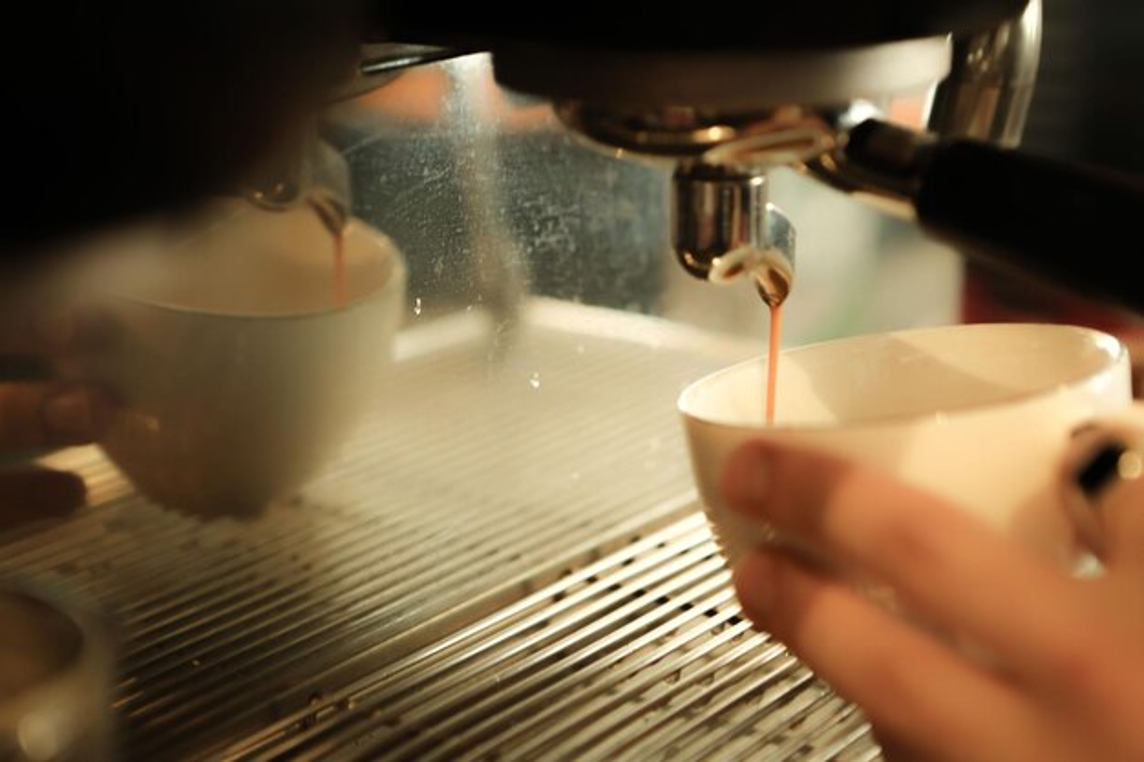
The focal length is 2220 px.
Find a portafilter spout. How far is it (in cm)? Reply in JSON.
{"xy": [731, 229], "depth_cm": 47.1}
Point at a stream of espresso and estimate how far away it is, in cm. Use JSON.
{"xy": [773, 362], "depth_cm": 50.7}
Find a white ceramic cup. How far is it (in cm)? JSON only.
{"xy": [921, 419], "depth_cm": 42.4}
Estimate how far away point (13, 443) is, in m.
0.470
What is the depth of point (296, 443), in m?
0.536
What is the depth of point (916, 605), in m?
0.406
